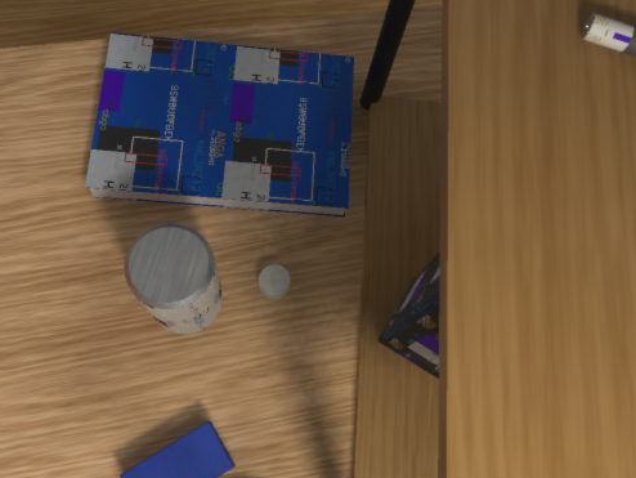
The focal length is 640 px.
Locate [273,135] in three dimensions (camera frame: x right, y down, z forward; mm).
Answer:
(-43, -100, 619)

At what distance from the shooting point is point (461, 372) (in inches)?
11.55

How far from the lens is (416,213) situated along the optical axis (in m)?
0.619

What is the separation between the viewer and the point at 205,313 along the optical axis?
0.529m

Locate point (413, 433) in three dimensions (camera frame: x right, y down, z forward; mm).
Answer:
(84, 171, 555)

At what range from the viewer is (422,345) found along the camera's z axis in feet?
1.658

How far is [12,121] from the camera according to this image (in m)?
0.626

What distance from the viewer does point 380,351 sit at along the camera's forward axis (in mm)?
575

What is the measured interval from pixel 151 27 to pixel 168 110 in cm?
107.1

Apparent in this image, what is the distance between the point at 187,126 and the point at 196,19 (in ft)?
3.572

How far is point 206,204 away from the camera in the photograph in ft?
2.022

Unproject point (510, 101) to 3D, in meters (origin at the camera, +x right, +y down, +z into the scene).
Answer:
(0.103, -0.074, 0.340)

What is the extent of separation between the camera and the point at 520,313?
0.305 m

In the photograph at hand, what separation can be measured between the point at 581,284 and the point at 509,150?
0.078 meters

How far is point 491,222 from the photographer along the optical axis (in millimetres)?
318

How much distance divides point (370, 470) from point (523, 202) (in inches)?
12.42
